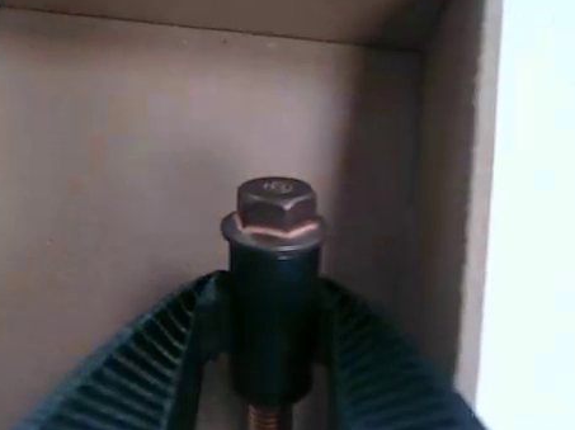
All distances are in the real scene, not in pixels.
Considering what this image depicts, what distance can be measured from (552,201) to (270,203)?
0.091 metres

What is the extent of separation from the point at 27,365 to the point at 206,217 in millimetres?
63

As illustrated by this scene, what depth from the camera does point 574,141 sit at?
6.53 inches

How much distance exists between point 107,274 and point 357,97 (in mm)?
90

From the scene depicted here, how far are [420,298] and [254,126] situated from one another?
0.237ft

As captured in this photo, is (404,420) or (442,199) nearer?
(404,420)

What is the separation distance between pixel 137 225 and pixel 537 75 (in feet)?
0.416

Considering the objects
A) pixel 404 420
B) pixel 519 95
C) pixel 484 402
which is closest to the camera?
pixel 404 420

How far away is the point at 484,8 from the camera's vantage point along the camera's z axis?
12.0cm

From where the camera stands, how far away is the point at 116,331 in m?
0.157

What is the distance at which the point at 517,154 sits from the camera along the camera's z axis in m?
0.166

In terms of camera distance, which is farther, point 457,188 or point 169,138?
point 169,138

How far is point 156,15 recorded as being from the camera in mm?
174

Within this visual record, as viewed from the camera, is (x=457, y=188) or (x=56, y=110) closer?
(x=457, y=188)

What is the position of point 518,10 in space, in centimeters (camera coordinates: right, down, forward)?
(7.2, -6.4, 17.9)

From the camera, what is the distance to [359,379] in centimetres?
9.7

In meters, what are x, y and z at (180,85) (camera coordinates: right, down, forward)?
(-0.033, -0.040, 0.177)

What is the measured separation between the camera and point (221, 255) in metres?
0.161

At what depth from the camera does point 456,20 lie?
0.457ft

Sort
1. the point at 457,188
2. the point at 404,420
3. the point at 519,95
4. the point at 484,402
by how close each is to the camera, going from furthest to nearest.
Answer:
the point at 519,95
the point at 484,402
the point at 457,188
the point at 404,420

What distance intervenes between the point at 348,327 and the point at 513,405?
63 millimetres

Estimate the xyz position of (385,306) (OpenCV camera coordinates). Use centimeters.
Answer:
(2.6, 2.5, 15.4)

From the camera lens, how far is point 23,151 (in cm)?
17.5
